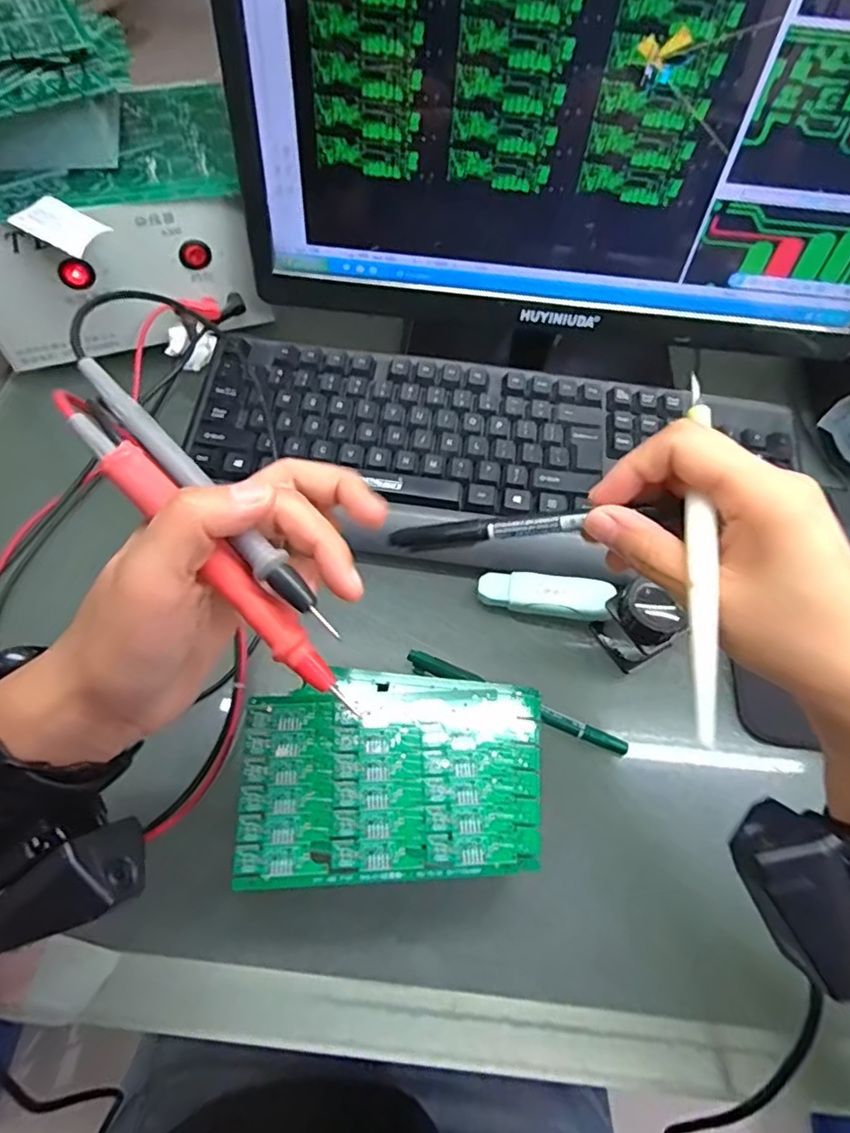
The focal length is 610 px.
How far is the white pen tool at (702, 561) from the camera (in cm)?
22.6
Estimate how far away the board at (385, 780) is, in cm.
30.0
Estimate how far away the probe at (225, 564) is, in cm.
21.3
